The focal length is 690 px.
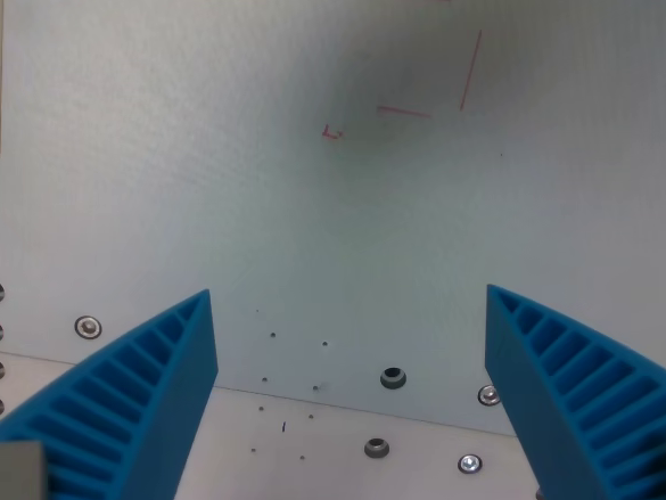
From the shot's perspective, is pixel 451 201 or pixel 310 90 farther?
pixel 451 201

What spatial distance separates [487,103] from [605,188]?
9.4 cm

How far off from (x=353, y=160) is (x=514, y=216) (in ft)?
0.36

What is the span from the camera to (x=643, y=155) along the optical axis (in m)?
0.43

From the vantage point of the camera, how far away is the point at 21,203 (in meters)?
0.44

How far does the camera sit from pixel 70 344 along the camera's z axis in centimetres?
48.0

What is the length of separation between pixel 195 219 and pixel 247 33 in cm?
12.0

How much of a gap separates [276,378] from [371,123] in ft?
0.63

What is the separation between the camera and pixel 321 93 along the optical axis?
41.3 centimetres

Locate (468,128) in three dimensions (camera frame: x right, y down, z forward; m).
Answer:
(0.082, -0.074, 0.421)

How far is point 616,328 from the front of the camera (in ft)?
1.55

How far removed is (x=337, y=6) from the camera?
39.4 centimetres

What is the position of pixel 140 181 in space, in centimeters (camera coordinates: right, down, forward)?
(-12.0, -4.3, 43.5)

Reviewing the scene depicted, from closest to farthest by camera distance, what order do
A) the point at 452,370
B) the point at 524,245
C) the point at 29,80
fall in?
the point at 29,80, the point at 524,245, the point at 452,370

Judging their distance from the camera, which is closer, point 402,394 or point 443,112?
point 443,112

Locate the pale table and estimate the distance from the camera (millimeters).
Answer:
(146, 146), 426 millimeters

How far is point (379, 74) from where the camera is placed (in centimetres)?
40.8

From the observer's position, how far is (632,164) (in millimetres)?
429
